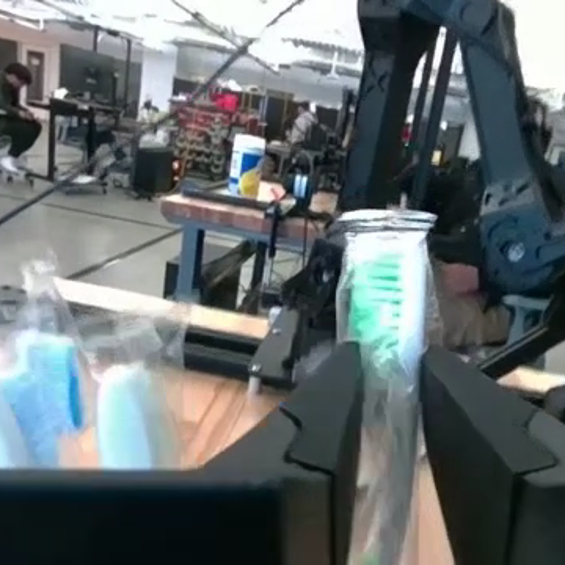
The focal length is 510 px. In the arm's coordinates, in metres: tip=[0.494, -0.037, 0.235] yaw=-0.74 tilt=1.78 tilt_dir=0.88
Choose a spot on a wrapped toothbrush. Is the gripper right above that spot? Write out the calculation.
Wrapped toothbrush: at (386, 339)
Spot straight below the gripper: (392, 375)
Gap right in the image ≈ -0.004 m
Gap up in the image ≈ -0.003 m
Image right, in the arm's axes = (cos(yaw), sin(yaw)) = (cos(-0.74), sin(-0.74)) = (0.738, -0.674)
Image up, in the arm's axes = (-sin(yaw), cos(yaw)) = (0.674, 0.738)
Move = gap right × image right + gap up × image up = -0.004 × (0.738, -0.674) + (-0.003) × (0.674, 0.738) = (-0.005, 0.000) m
New position = tip + move = (0.494, -0.037) + (-0.005, 0.000) = (0.489, -0.037) m
Length of the move = √((-0.005)² + 0.000²) = 0.005 m
Lined up (within 0.02 m)? 0.005 < 0.02, so yes
